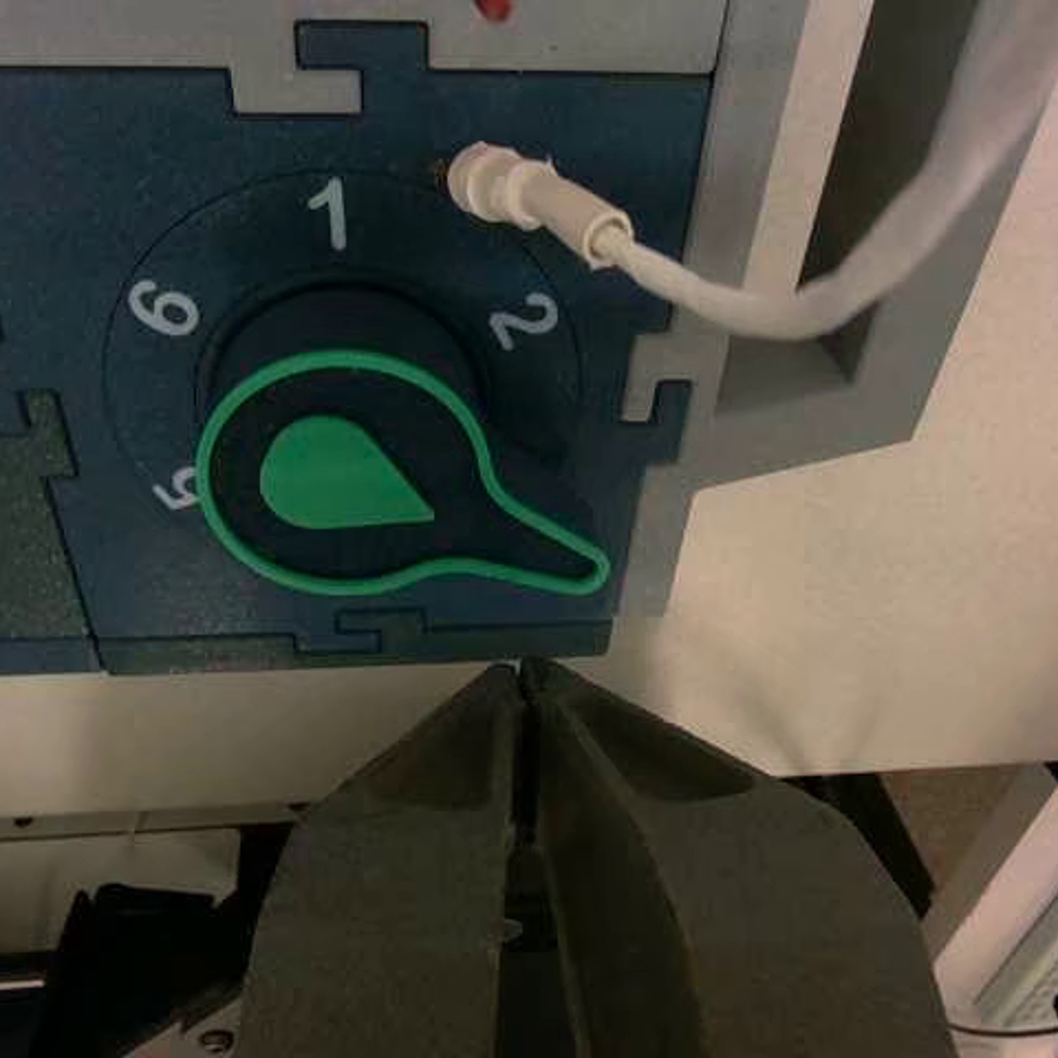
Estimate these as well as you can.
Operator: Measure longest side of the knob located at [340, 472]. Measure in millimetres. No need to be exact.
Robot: 54
